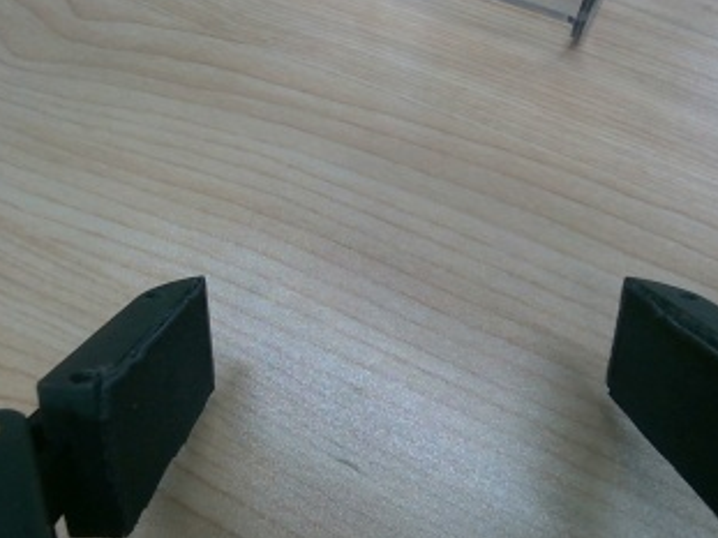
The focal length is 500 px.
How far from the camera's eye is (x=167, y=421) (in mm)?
74

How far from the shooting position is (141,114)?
152 millimetres

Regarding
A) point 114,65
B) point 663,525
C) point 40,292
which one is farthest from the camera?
point 114,65

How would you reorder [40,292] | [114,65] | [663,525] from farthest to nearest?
[114,65] > [40,292] > [663,525]

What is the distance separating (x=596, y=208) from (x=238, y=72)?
11.5 centimetres

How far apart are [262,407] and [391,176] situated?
70 millimetres

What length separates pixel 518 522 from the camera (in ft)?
0.322

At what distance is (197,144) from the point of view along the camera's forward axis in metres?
0.146

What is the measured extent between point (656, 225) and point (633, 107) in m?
0.043

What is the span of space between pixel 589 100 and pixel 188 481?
152 millimetres

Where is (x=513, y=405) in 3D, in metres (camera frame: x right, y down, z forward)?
(0.034, 0.030, 0.109)

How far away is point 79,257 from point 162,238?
2.1 cm

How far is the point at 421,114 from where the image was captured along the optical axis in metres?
0.151

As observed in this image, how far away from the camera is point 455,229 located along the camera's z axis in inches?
5.17

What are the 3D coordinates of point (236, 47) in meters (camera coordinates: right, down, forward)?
(-0.040, -0.073, 0.165)

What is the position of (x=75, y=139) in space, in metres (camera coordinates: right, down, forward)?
(-0.083, -0.038, 0.148)

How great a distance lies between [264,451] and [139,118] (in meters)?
0.106

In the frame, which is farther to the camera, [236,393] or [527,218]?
[527,218]

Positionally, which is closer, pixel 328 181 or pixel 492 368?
pixel 492 368

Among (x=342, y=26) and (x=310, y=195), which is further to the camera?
(x=342, y=26)

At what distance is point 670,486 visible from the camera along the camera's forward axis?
0.101 metres

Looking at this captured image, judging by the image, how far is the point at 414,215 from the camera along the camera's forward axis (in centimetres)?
13.4

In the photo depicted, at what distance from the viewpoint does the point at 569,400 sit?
0.110 meters
